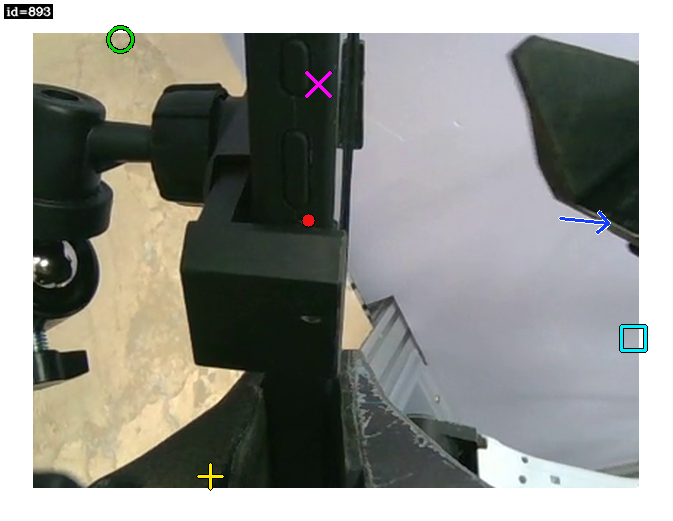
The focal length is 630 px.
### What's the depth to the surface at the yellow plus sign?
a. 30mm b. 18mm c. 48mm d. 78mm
d

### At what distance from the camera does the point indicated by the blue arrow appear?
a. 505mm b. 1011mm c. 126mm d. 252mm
d

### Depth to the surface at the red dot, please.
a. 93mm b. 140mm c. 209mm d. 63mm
a

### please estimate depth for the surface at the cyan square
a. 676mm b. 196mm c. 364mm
a

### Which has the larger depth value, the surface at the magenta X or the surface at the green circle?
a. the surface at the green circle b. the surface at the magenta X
a

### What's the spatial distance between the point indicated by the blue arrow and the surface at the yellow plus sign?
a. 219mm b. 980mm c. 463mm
a

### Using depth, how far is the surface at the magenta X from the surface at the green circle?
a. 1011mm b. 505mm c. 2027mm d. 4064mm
b

